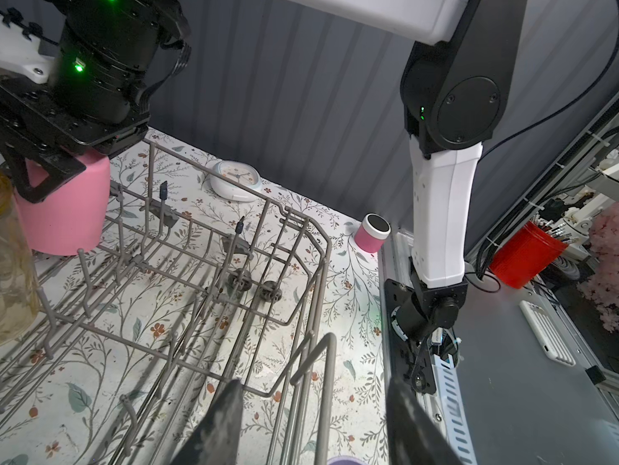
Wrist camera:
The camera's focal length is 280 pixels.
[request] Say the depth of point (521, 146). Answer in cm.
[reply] 59.8
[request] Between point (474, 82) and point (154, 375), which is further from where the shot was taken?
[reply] point (154, 375)
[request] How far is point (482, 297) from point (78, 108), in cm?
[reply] 77.3
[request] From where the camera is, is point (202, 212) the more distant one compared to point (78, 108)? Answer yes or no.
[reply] Yes.
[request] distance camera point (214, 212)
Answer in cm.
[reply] 53.1
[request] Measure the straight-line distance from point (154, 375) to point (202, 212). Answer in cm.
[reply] 27.3
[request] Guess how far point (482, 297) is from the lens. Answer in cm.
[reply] 66.1
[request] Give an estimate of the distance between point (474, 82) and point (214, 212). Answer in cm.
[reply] 44.3
